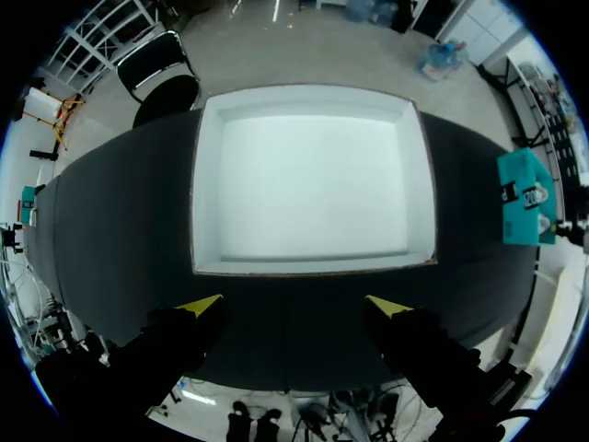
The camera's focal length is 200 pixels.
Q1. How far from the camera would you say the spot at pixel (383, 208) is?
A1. 349 millimetres

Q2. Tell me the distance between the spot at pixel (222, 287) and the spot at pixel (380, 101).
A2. 454 millimetres

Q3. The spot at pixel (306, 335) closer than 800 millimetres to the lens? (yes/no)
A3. Yes

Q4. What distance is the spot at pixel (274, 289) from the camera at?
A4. 351 millimetres

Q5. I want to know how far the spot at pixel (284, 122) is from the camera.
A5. 349 millimetres

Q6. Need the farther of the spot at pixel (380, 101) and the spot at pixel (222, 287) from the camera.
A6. The spot at pixel (222, 287)

